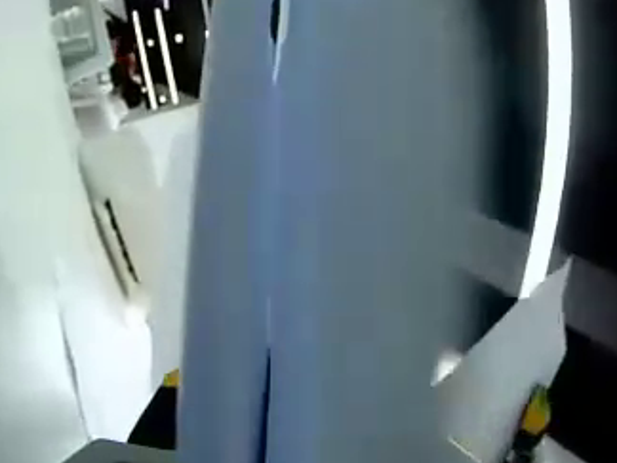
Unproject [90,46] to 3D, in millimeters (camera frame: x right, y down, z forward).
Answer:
(-583, -484, 880)

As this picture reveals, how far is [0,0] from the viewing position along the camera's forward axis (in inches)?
8.68

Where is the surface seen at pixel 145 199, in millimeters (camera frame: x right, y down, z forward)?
(-344, -63, 804)

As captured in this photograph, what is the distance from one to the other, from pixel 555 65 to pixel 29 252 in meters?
1.883

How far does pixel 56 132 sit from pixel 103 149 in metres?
0.277

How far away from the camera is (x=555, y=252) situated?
1.861m

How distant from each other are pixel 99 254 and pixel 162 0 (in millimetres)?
2856

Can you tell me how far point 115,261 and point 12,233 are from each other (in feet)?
2.139

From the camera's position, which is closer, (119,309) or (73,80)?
(119,309)

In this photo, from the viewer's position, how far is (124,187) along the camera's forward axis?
0.780m

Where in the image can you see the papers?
(332,180)

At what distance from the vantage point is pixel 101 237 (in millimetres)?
738

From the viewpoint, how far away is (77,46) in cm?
86.7

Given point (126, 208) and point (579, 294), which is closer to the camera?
point (126, 208)

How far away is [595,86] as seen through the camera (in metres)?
1.475

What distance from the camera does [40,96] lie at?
0.391 metres

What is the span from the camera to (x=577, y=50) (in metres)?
1.361
